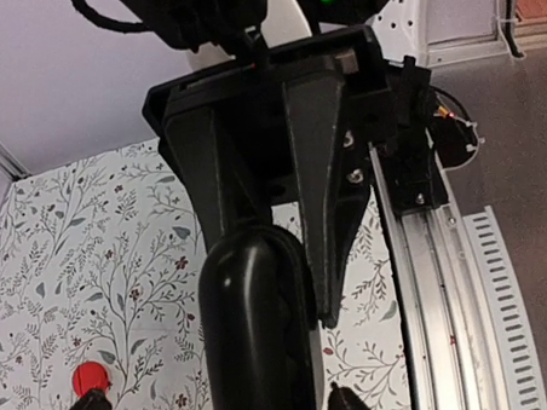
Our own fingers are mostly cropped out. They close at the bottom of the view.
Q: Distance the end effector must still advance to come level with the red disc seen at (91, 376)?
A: 25.4 cm
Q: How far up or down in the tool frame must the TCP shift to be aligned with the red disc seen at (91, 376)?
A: down 30.2 cm
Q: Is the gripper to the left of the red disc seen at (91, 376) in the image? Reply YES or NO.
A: NO
